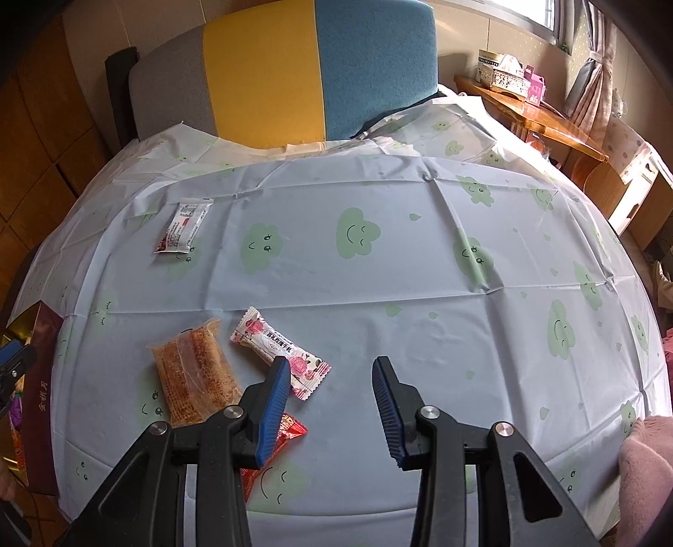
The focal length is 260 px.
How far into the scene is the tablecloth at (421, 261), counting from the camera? ~234 millimeters
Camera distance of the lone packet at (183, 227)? ~268 millimeters
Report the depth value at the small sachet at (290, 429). ~159 millimeters
